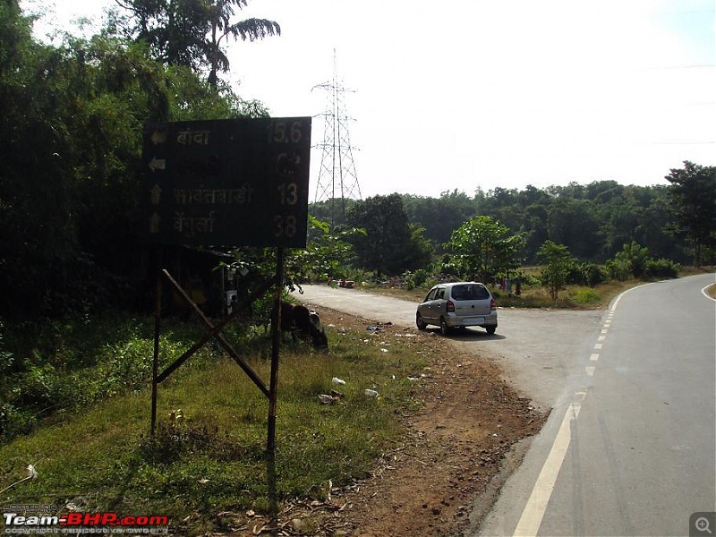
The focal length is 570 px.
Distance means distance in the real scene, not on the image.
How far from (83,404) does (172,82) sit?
9.48 m

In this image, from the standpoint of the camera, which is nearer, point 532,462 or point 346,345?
point 532,462

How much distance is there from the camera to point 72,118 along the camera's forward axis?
11.2 meters

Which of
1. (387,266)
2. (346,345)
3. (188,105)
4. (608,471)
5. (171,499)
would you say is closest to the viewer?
(171,499)

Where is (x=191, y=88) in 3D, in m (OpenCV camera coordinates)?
(-4.89, -5.32, 16.91)

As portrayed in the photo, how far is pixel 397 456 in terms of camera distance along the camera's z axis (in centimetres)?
601

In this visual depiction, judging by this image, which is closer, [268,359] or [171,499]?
[171,499]

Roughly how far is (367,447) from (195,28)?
23.4 meters

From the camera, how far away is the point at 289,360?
1034 centimetres

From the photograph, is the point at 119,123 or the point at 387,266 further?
the point at 387,266

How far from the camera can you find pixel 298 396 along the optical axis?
7.97 m

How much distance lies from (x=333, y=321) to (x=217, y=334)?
15032mm

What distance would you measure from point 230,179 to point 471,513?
12.7ft

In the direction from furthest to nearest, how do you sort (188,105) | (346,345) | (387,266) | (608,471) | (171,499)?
(387,266) > (188,105) > (346,345) > (608,471) > (171,499)

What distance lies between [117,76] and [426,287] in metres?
28.9

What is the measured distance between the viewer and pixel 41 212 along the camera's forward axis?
422 inches

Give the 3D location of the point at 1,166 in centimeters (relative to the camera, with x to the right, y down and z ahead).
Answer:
(-630, -179, 1013)

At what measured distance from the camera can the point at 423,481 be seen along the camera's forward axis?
535 centimetres

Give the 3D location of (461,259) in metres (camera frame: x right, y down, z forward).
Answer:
(5.74, -0.52, 31.86)

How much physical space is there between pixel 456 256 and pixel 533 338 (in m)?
16.5

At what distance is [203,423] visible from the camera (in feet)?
21.0

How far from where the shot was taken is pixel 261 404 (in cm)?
738

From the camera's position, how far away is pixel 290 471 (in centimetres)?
525
